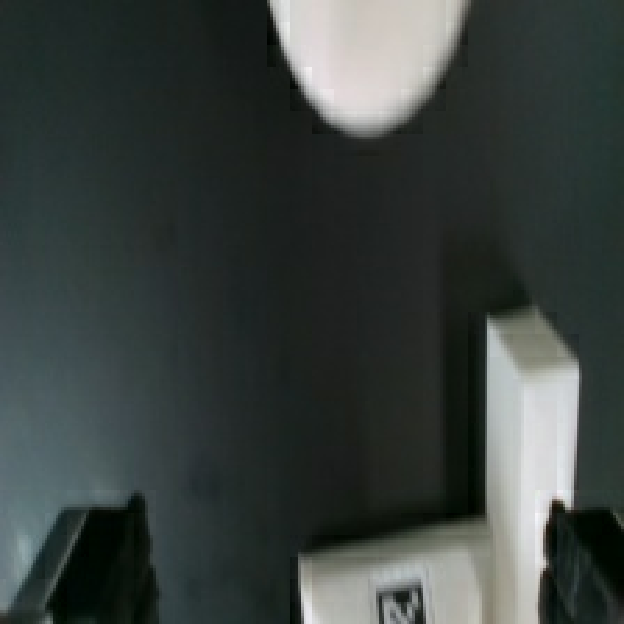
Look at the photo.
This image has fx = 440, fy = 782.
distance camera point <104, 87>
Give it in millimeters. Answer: ~157 millimeters
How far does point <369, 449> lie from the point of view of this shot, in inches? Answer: ~7.6 inches
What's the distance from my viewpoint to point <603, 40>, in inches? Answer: ~6.4 inches
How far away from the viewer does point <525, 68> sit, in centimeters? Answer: ~16.4 centimeters
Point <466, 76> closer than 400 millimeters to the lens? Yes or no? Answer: Yes
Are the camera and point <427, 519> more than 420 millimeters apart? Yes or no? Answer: No
